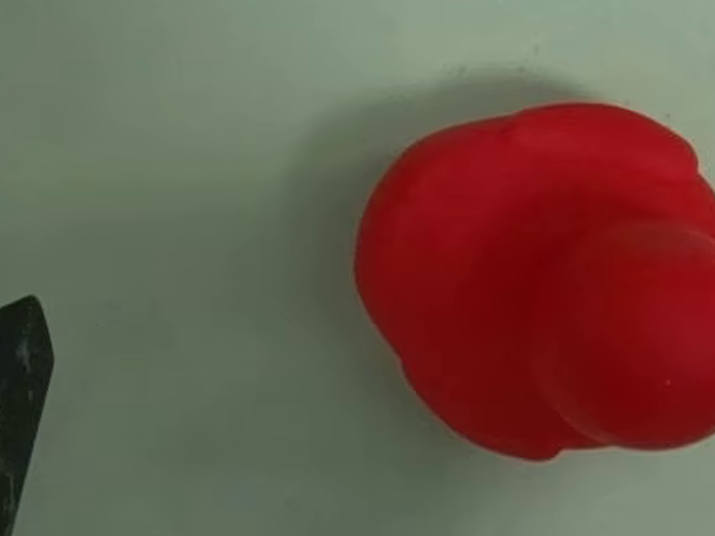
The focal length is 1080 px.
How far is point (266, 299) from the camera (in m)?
0.157
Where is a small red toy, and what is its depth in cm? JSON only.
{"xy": [570, 283], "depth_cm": 11.9}
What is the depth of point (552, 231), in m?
0.128
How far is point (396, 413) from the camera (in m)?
0.160
